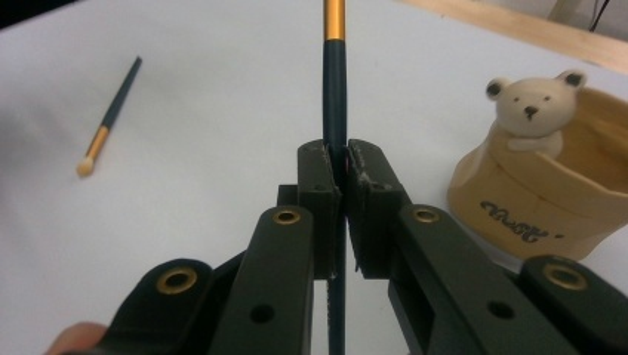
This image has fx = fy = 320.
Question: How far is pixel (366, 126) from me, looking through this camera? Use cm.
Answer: About 26.6 cm.

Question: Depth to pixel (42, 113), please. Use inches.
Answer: About 11.7 in.

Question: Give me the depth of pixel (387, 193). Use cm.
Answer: About 7.6 cm.

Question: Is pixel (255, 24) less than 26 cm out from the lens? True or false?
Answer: False.

